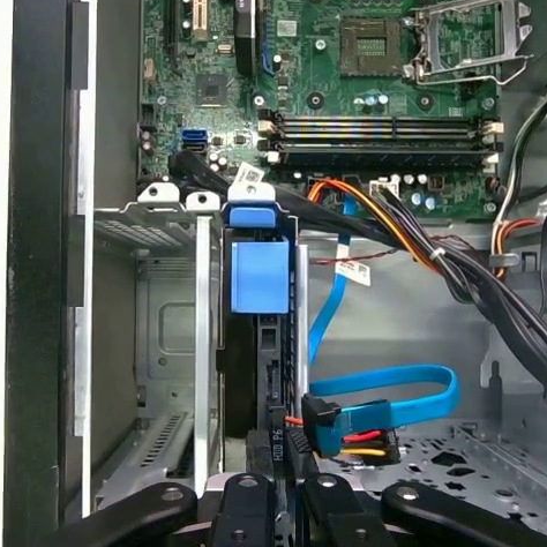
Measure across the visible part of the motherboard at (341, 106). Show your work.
Actual size ≈ 24.1 cm
Endpoints: (142, 106), (496, 106)
Size in pixels = 496 - 142 = 354 px
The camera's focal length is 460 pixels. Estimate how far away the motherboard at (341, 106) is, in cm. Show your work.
Depth = focal length × actual size / size in pixels = 460 × 24.1 / 354 = 31.3 cm
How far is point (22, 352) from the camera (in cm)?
15.0
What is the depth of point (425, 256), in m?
0.25
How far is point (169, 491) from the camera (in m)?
0.11
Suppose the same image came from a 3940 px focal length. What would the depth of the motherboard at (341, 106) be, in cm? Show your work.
Depth = focal length × actual size / size in pixels = 3940 × 24.1 / 354 = 268.2 cm
